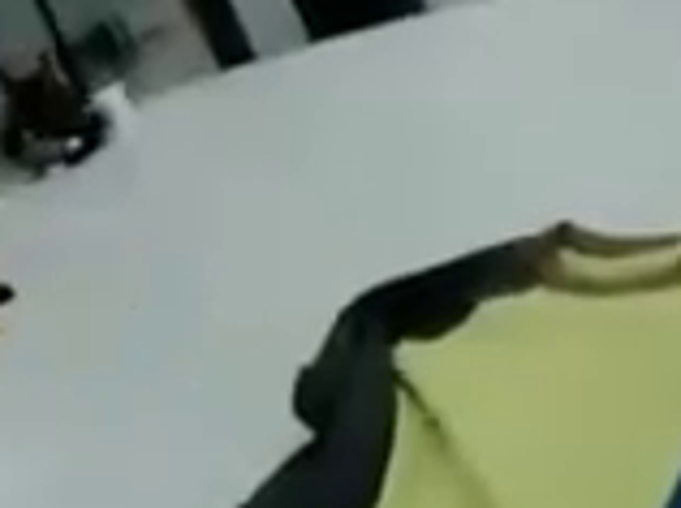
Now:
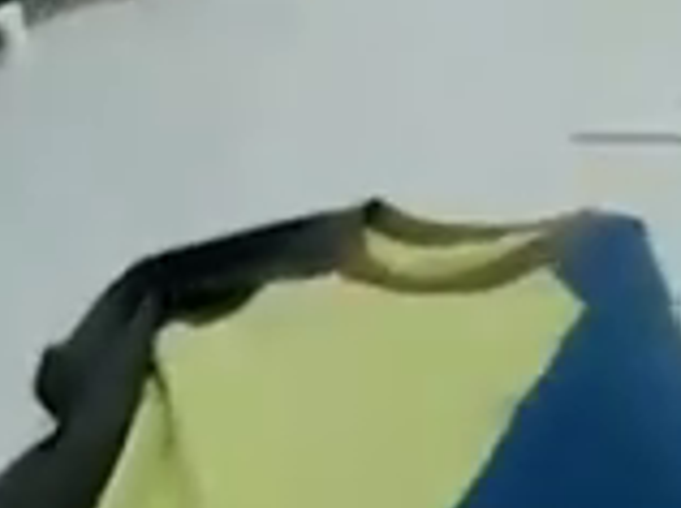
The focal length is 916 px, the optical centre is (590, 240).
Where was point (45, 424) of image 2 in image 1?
[303, 435]
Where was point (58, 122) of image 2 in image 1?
[202, 192]
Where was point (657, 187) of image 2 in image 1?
out of view
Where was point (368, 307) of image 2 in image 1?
[577, 311]
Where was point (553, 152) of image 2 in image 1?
out of view
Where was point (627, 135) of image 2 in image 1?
out of view
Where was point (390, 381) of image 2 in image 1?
[615, 364]
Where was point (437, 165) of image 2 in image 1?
[603, 193]
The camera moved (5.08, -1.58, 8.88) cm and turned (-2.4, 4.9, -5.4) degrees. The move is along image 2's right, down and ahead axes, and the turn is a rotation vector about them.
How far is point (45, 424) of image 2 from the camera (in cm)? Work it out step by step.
In image 1: (303, 435)
Lens distortion: too large to triangulate
Depth by eye ≈ 39.9 cm
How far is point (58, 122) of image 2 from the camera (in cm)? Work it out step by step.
In image 1: (202, 192)
Lens distortion: too large to triangulate
Depth by eye ≈ 88.4 cm
